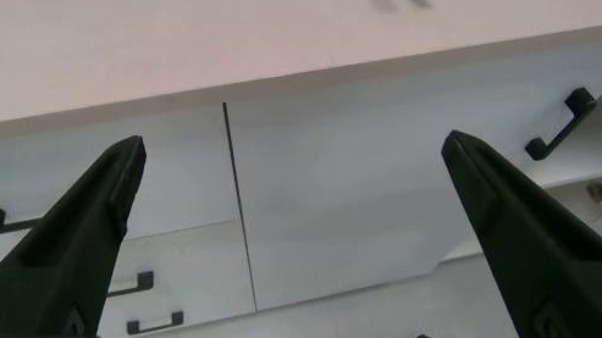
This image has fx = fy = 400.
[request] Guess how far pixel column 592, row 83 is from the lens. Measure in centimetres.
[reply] Roughly 40.2 centimetres.
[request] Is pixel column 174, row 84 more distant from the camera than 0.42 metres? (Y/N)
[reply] N
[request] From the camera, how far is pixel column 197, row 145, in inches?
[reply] Approximately 12.8 inches.
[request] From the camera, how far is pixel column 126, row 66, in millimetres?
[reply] Maybe 263 millimetres.
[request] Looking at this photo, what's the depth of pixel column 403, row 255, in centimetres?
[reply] The camera is 71.5 centimetres from pixel column 403, row 255.
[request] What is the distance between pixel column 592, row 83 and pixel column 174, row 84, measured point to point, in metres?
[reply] That's roughly 0.389 metres.
